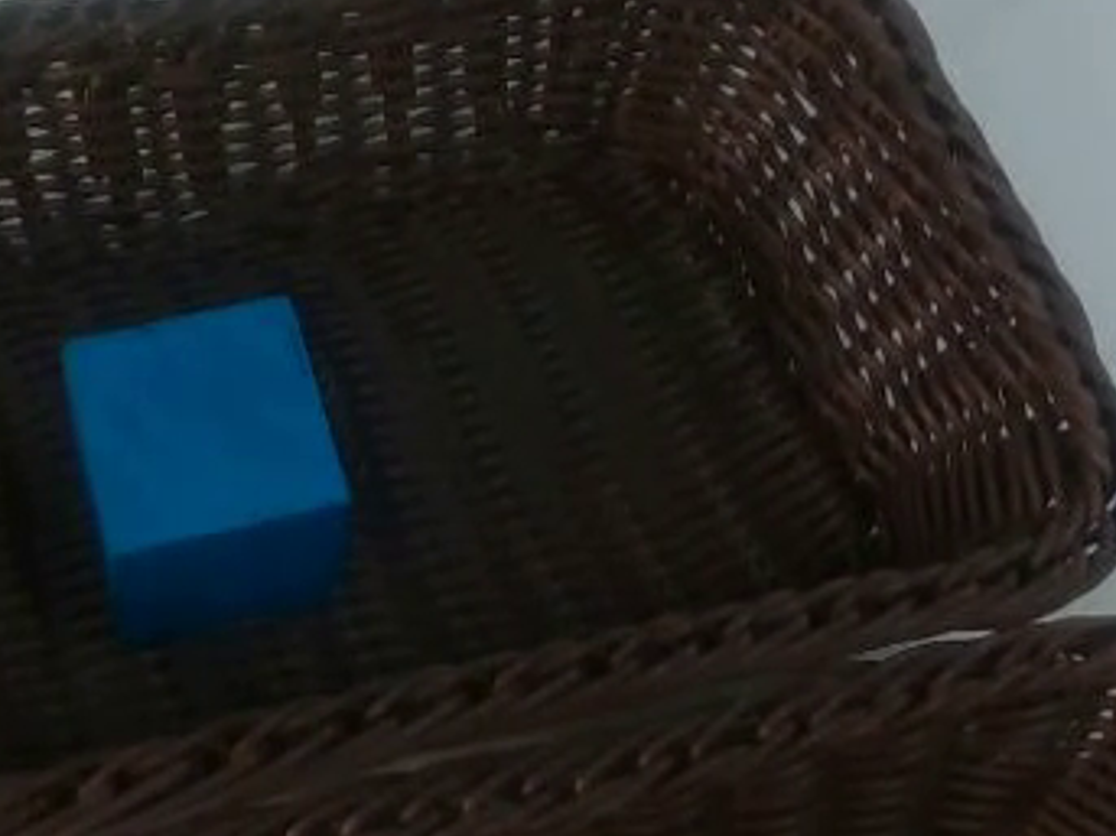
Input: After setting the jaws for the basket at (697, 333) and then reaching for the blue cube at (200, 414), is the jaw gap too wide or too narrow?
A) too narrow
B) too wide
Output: B
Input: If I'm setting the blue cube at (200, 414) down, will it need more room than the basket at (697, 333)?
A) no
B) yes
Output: A
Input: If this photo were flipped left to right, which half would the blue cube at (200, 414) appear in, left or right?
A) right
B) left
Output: A
